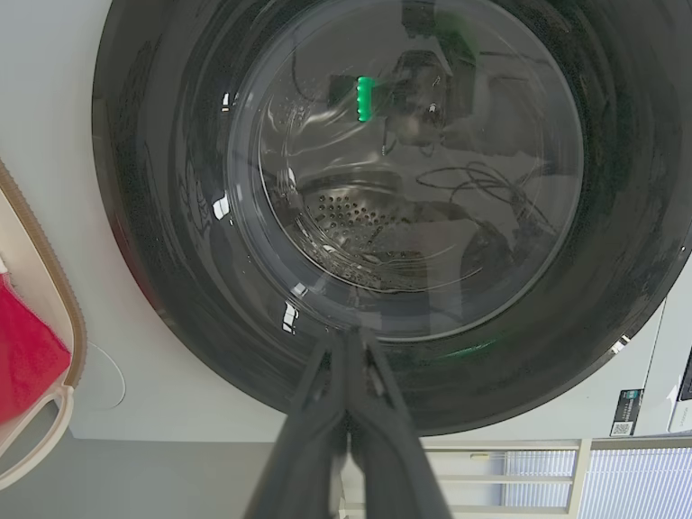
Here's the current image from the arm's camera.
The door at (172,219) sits 35 cm from the camera.
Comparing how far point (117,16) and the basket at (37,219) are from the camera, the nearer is point (117,16).
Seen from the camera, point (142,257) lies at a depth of 37 cm.
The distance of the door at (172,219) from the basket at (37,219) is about 16 cm.
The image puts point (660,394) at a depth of 40 cm.
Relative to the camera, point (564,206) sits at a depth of 34 cm.
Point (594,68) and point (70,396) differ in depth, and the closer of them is point (594,68).
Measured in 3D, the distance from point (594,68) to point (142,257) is 37 cm.
